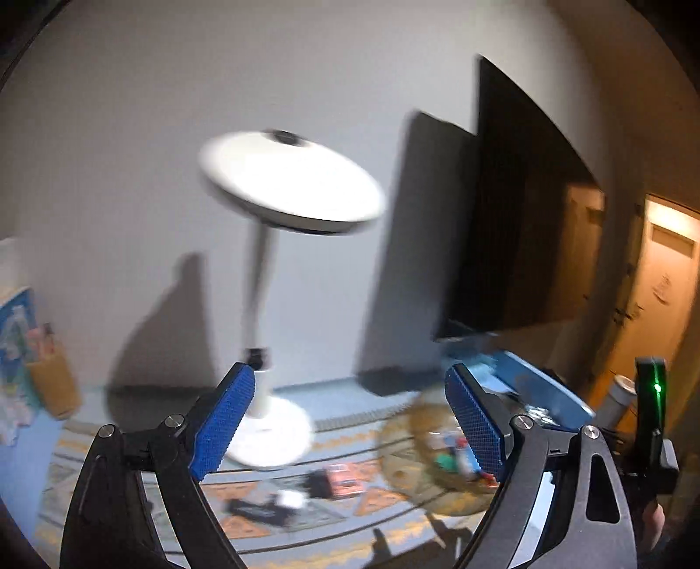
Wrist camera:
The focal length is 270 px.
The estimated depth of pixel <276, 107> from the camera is 31.1 cm.
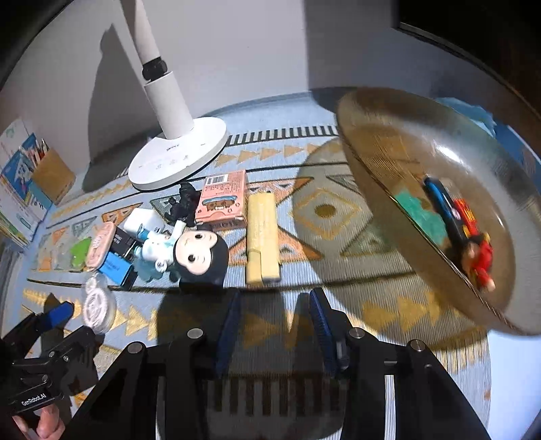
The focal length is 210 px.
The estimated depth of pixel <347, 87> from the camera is 25.8 cm.
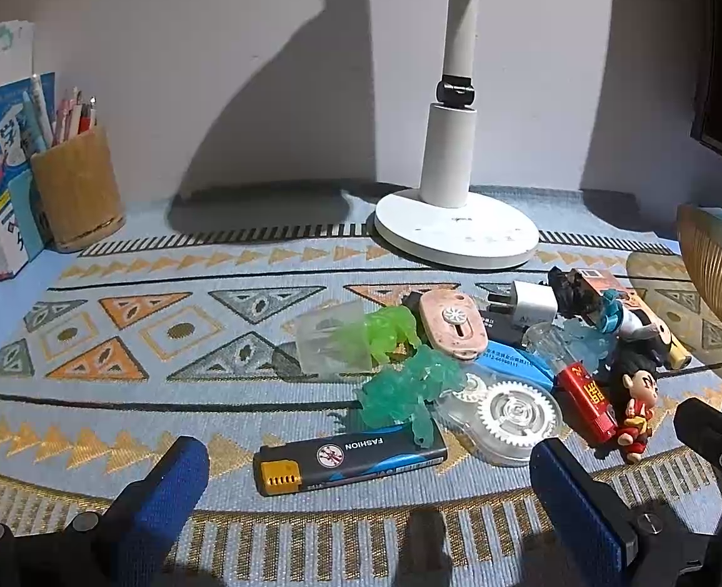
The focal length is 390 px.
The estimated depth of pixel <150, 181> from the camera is 40.3 cm.
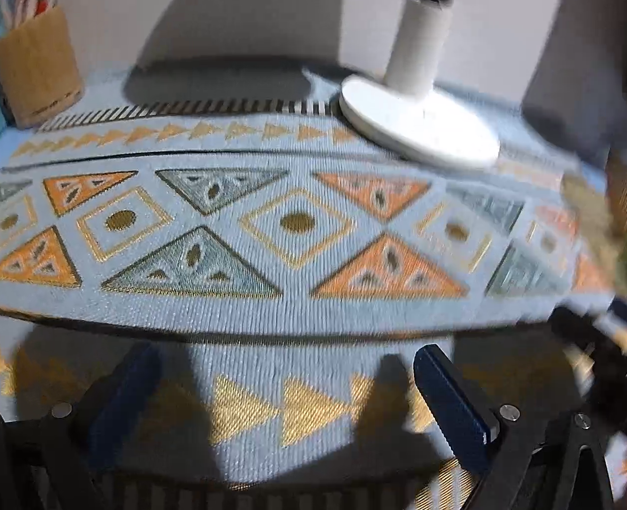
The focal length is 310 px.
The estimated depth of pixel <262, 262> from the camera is 14.0 cm.
